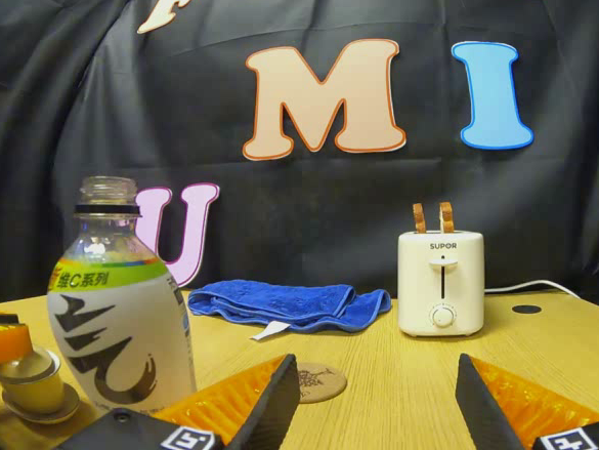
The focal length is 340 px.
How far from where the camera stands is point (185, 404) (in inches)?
4.04

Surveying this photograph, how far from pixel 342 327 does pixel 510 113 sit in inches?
24.21

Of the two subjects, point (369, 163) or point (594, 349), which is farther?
point (369, 163)

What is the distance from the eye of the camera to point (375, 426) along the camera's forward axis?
22.8 cm

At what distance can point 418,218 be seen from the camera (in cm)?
51.8

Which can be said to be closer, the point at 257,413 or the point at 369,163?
the point at 257,413

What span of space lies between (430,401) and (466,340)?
0.589 ft

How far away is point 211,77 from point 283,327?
73.9 cm

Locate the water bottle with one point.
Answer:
[120,321]

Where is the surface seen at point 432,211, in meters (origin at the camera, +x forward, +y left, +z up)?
(0.667, -0.286, 0.033)

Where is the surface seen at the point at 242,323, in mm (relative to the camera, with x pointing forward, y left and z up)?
(555, 109, -194)

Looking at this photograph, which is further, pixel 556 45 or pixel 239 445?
pixel 556 45

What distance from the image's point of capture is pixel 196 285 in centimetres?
83.0

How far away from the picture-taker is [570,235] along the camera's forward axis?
1.752ft

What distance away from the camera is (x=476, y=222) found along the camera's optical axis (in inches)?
24.55

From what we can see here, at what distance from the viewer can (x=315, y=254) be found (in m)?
0.775

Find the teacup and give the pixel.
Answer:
(32, 380)

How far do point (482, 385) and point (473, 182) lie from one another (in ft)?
2.070

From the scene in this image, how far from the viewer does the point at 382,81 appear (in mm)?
693
